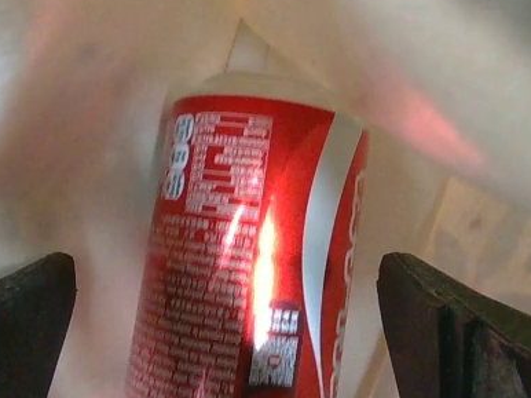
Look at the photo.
**Question:** What's the sideways correction so the jaws line up with the red aluminium can (inches)?
**Answer:** right: 0.5 inches

**Question:** If the hand keeps moving straight where it points, how far until the fingertips are level with the red aluminium can (inches)?
**Answer:** 0.5 inches

